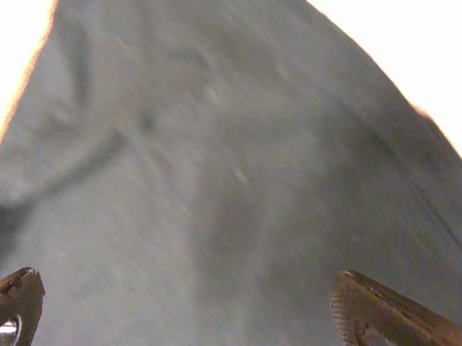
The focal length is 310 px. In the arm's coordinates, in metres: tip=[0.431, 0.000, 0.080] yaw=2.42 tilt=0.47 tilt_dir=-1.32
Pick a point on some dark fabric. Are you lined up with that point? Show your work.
Dark fabric: at (224, 167)
Spot straight below the gripper: (249, 209)
Offset right in the image ≈ -0.015 m
Offset up in the image ≈ 0.023 m
Image right, in the arm's axes = (cos(yaw), sin(yaw)) = (cos(2.42), sin(2.42)) = (-0.751, 0.661)
Image up, in the arm's axes = (-sin(yaw), cos(yaw)) = (-0.661, -0.751)
Move = offset right · image right + offset up · image up = -0.015 · (-0.751, 0.661) + 0.023 · (-0.661, -0.751) = (-0.004, -0.027) m
New position = tip + move = (0.431, 0.000) + (-0.004, -0.027) = (0.427, -0.027) m
Length of the move = √((-0.004)² + (-0.027)²) = 0.027 m
Lined up (within 0.02 m)? 0.027 ≥ 0.02, so no
